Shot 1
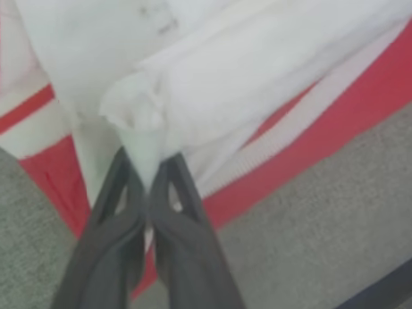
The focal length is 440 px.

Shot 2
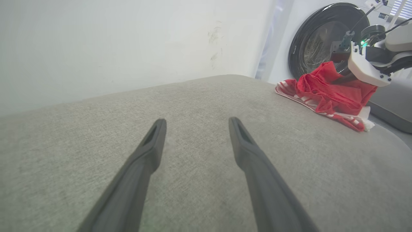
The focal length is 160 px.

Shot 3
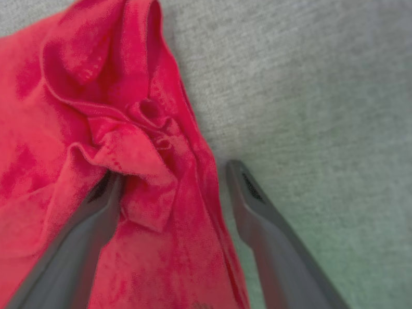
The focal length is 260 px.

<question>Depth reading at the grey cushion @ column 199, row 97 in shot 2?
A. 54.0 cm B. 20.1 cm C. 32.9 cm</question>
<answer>C.</answer>
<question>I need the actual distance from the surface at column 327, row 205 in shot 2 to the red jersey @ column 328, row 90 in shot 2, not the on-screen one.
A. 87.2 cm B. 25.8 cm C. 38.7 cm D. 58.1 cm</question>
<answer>B.</answer>
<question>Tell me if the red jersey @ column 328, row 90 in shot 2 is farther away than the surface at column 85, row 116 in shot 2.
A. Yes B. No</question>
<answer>A.</answer>
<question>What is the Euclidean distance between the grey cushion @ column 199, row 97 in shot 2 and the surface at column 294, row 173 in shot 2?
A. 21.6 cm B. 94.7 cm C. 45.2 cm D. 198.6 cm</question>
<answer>A.</answer>
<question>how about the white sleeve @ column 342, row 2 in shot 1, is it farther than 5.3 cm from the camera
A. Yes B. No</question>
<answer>A.</answer>
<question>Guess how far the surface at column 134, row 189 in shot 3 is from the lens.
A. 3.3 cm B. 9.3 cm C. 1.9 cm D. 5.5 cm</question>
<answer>B.</answer>
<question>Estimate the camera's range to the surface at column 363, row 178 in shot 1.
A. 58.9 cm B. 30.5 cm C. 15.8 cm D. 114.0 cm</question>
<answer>C.</answer>
